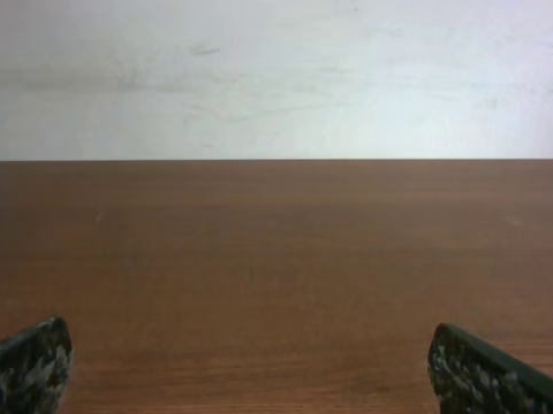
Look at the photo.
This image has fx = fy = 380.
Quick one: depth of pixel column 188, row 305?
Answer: 333 millimeters.
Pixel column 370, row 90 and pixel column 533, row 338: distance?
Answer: 402 millimeters.
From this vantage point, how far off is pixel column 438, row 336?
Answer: 97 millimeters.
